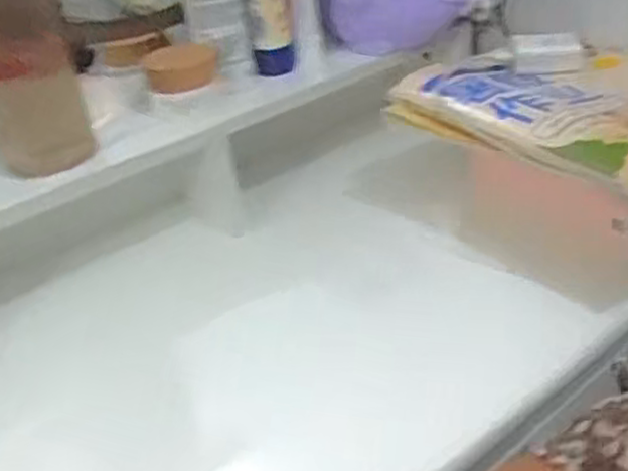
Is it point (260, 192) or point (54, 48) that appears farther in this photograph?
point (260, 192)

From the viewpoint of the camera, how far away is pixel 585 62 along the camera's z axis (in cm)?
58.3

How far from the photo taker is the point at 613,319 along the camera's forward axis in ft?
1.568

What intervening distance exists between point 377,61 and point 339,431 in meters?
0.319

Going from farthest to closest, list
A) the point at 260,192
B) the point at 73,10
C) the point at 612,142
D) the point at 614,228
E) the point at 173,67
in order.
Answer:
1. the point at 73,10
2. the point at 260,192
3. the point at 173,67
4. the point at 614,228
5. the point at 612,142

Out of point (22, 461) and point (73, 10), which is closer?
point (22, 461)

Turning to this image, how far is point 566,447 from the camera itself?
1.029 ft

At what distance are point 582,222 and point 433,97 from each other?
0.485ft

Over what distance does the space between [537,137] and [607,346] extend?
5.80 inches

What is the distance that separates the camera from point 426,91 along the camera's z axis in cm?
57.3

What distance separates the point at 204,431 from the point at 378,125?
31.0 cm

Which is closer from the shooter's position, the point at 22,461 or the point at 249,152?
the point at 22,461

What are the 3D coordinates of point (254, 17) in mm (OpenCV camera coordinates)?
(-49, -182, 617)

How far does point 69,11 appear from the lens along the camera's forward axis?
1.344 meters

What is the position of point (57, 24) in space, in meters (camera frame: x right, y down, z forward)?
(-0.173, -0.144, 0.515)

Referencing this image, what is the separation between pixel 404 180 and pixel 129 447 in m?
0.309

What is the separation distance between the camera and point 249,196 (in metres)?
0.627

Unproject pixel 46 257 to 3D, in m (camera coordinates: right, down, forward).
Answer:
(-0.210, 0.016, 0.608)

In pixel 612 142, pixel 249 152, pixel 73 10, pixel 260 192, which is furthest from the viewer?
pixel 73 10

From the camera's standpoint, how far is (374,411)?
1.894 feet

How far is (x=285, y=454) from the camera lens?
58.0cm

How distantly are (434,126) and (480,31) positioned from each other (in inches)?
7.84

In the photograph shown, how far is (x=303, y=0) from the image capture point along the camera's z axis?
2.097 feet
